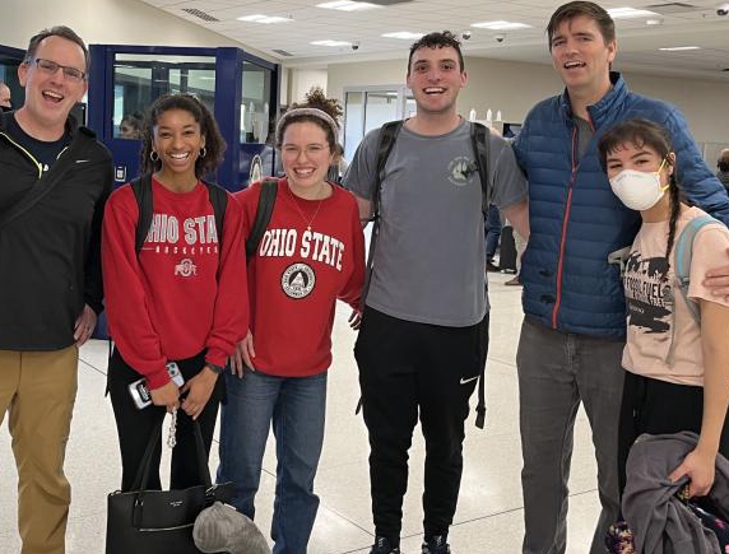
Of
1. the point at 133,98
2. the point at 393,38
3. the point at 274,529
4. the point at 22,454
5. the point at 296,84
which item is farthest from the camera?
the point at 296,84

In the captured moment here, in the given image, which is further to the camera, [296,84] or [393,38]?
[296,84]

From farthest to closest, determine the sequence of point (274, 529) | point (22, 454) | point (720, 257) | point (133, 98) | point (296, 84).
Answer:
point (296, 84) > point (133, 98) > point (274, 529) > point (22, 454) > point (720, 257)

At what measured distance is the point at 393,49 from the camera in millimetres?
18861

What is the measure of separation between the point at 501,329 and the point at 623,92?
18.2ft

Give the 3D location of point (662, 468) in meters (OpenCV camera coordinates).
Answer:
(0.69, 0.44, 2.13)

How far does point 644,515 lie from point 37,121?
6.03 feet

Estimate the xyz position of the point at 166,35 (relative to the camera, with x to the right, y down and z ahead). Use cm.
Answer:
(-334, -408, 1507)

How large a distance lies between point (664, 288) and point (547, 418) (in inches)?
25.0

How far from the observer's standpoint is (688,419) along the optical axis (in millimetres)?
2190

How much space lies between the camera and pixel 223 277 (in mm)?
2509

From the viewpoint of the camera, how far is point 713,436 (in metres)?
2.10

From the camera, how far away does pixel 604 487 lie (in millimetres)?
2570

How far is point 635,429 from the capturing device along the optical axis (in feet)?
7.53

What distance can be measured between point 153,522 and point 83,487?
1551mm

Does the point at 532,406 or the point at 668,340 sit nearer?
the point at 668,340

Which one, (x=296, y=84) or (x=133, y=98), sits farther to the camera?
(x=296, y=84)

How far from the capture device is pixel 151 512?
233 cm

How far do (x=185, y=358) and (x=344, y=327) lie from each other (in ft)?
17.3

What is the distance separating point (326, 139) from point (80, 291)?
85cm

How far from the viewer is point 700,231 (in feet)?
7.11

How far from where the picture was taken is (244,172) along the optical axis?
259 inches

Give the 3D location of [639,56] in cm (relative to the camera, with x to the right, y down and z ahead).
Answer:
(523, -420, 1740)
